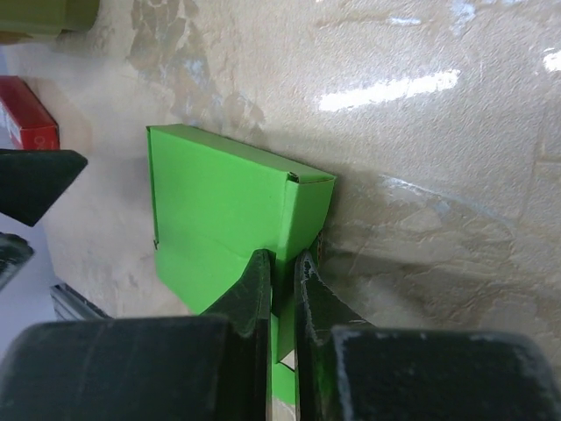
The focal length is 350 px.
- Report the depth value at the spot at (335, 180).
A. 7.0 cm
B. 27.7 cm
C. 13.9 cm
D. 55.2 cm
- C
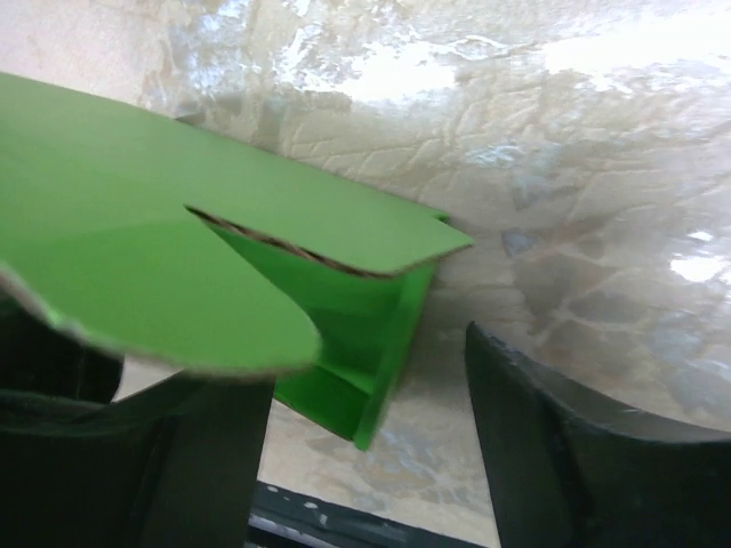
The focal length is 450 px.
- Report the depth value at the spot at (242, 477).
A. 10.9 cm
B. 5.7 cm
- A
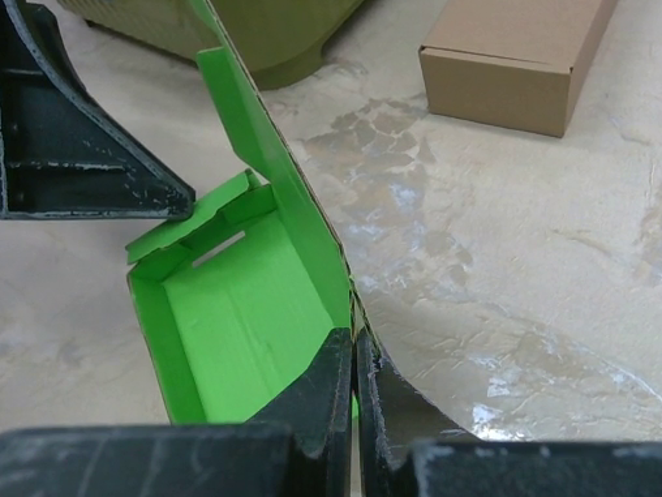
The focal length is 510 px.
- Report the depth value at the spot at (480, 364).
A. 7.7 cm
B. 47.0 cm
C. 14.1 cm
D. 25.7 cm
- D
